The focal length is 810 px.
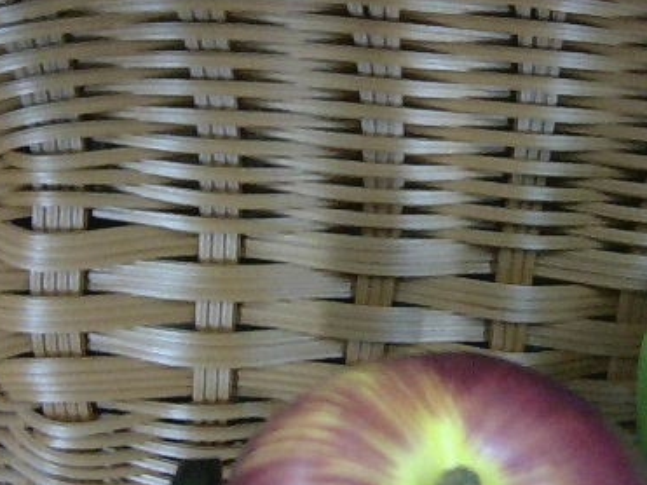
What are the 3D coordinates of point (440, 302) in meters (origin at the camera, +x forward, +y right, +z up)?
(0.185, 0.027, -0.014)

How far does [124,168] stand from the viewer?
17.1 centimetres

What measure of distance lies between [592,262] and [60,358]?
122mm

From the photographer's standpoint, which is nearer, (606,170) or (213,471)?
(213,471)

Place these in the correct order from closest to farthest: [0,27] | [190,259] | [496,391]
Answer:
[496,391], [0,27], [190,259]

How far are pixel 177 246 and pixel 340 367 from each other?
47mm

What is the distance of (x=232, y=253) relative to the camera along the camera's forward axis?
0.178 meters

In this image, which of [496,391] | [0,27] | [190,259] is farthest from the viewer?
[190,259]

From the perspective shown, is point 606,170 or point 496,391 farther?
point 606,170

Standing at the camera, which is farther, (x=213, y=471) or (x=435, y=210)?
(x=435, y=210)

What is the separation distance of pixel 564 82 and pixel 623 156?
2.2 centimetres

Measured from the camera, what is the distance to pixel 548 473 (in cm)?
12.4

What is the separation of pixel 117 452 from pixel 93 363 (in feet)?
0.081

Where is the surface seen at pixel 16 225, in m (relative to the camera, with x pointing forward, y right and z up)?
(0.177, -0.065, 0.004)

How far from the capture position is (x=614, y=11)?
0.163m

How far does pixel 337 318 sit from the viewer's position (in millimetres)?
186

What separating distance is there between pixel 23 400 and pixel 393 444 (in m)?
0.100

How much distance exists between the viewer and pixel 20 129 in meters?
0.167

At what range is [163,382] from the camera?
19.0 centimetres

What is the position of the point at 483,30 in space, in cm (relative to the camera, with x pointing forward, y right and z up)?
(16.2, 3.3, 4.3)

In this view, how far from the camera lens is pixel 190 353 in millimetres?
186

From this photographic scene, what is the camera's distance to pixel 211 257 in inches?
7.03
